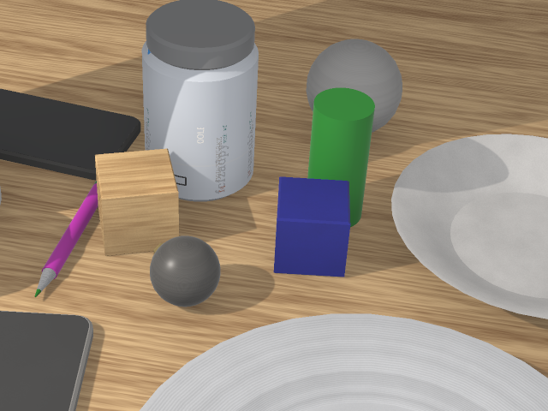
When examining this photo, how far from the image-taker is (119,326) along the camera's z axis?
23.46 inches

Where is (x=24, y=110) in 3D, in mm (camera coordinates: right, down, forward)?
(-173, -66, 746)

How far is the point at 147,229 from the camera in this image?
636mm

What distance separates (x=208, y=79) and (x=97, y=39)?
247 millimetres

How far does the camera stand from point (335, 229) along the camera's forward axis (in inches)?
24.14

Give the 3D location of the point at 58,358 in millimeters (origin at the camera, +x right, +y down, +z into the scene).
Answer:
(-113, 80, 564)

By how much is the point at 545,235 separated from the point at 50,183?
317mm

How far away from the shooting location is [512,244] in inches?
26.08

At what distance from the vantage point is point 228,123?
65.0cm

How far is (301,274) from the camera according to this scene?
2.085ft

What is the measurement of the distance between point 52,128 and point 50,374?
0.745 feet

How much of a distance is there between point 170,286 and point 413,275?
0.150 meters

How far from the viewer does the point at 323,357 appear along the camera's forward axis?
56.8 centimetres

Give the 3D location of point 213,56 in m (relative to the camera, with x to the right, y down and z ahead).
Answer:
(-0.035, -0.086, 0.620)

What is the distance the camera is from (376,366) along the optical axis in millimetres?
567

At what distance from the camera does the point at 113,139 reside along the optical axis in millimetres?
724

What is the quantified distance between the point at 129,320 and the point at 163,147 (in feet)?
0.390
